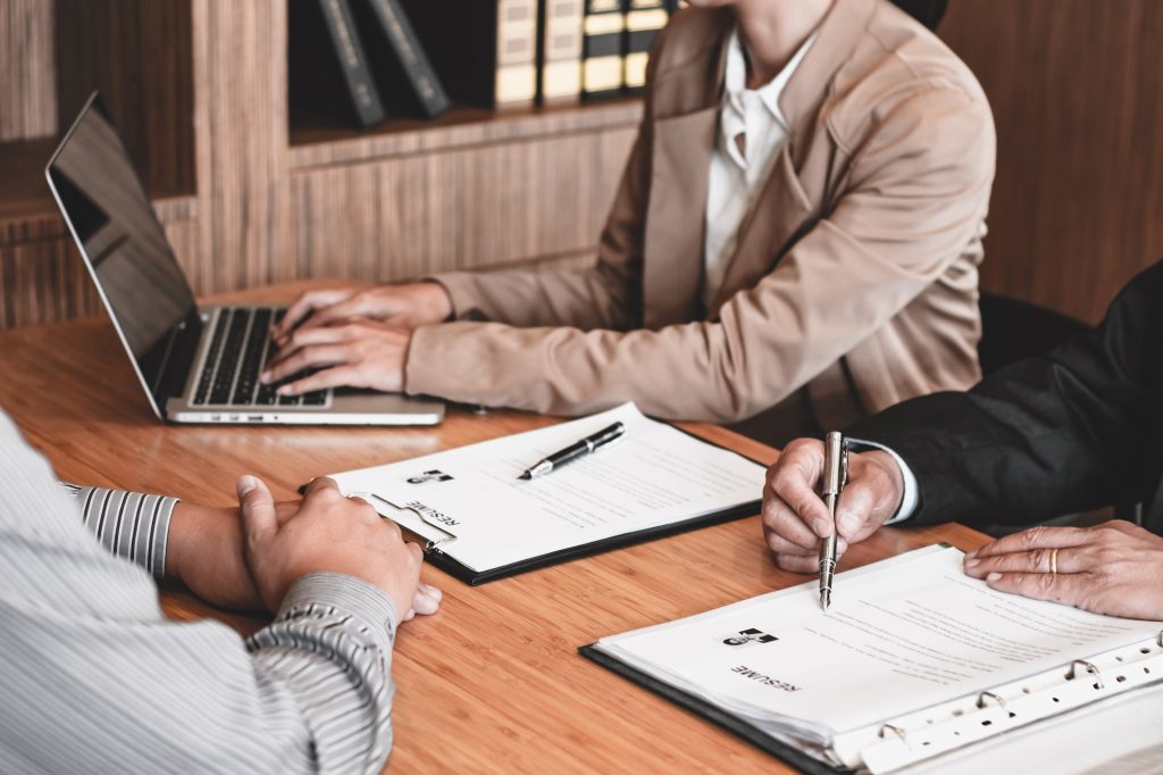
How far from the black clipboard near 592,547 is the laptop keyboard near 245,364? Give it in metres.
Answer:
Around 0.48 m.
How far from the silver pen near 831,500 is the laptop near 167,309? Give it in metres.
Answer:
Around 0.70 m.
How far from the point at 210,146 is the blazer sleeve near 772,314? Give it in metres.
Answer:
Around 0.68 m.
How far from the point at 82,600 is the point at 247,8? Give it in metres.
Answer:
Around 1.12 m.
